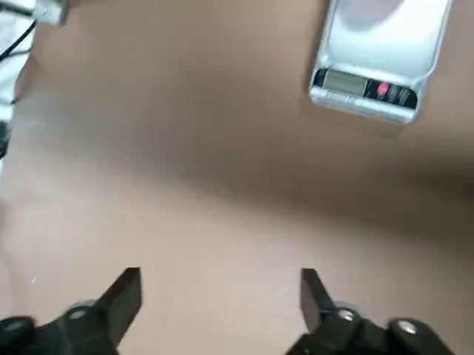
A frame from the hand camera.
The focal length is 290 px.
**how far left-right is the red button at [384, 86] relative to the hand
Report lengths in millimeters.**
Right: 199 mm.

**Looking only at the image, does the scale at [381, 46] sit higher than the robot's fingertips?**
Yes.

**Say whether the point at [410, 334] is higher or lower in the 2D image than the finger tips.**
Lower.

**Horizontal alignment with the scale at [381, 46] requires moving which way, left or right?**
Right.

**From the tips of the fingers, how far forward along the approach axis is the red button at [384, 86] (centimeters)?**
Around 25.0 cm.

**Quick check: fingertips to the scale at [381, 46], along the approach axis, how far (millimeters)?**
Around 241 mm.

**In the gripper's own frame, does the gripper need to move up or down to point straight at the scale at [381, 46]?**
Up.

